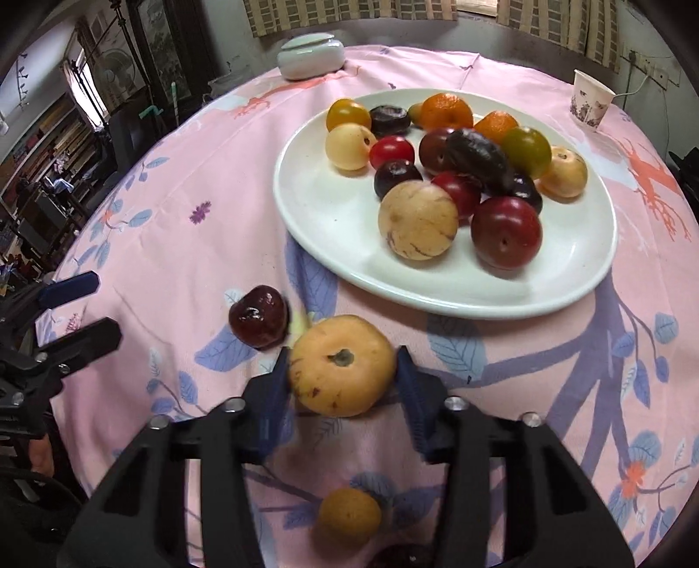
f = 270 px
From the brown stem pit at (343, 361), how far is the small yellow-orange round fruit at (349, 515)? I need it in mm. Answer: 65
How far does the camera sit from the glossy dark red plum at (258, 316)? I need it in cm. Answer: 12.6
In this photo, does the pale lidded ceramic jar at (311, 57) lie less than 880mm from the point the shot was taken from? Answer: Yes.
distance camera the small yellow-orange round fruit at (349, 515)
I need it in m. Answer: 0.074
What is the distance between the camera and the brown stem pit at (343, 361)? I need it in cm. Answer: 10.3
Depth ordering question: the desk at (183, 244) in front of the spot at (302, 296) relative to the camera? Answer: No.
